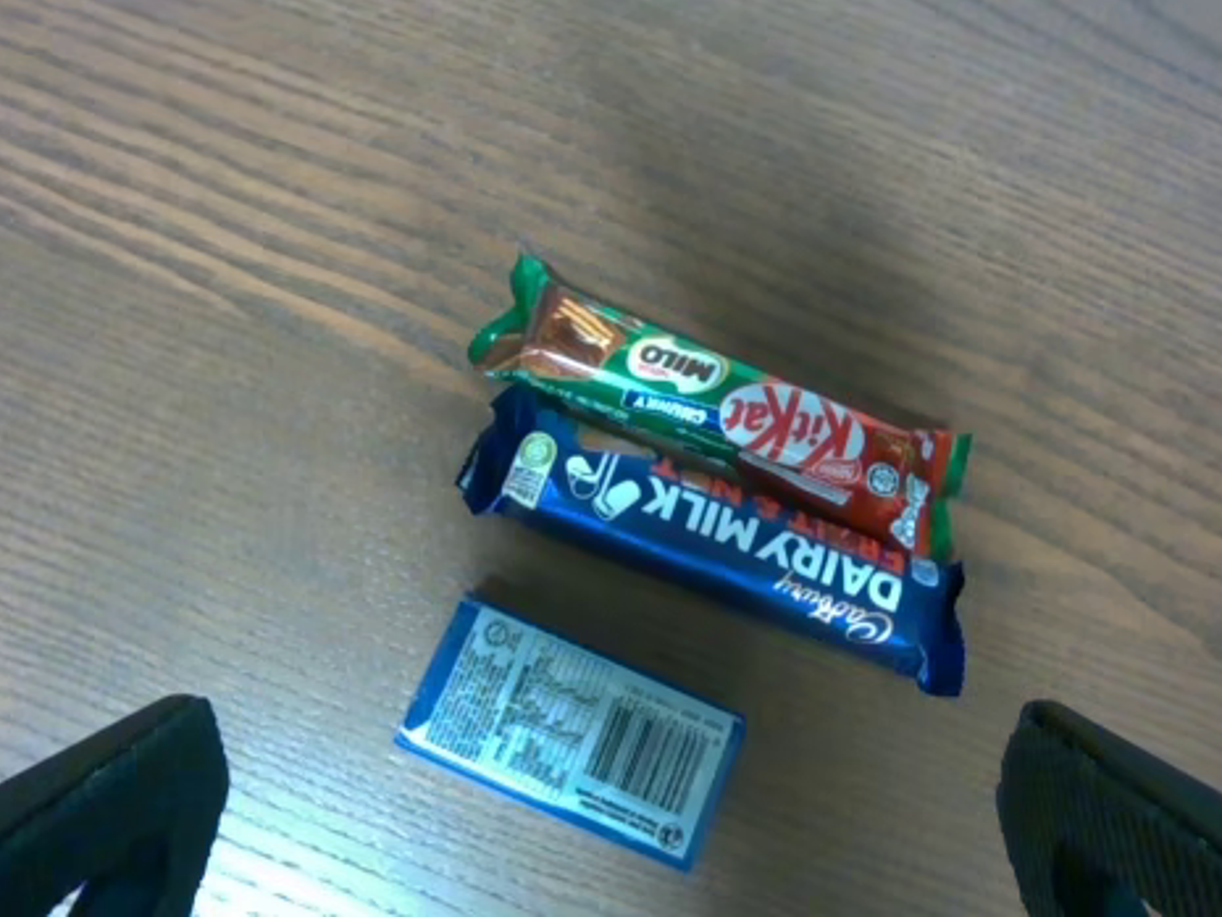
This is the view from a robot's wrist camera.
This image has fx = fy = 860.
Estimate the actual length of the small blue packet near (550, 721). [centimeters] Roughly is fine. 7
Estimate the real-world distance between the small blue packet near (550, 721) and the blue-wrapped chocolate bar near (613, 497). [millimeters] 58
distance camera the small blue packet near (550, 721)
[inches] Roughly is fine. 8
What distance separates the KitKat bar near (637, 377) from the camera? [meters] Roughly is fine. 0.23
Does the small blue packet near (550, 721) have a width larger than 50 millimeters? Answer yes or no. no
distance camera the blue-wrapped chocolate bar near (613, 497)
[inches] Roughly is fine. 9
